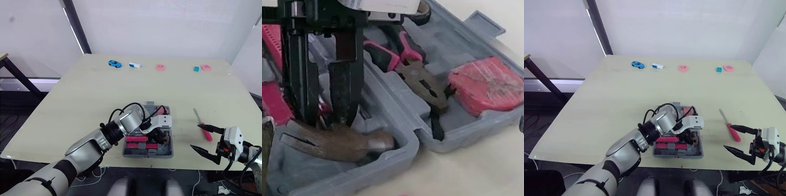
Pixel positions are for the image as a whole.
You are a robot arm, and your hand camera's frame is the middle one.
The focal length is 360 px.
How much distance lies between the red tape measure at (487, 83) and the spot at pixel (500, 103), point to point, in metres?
~0.023 m
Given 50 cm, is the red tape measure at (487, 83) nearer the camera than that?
yes
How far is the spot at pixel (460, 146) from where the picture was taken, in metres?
0.261 m.
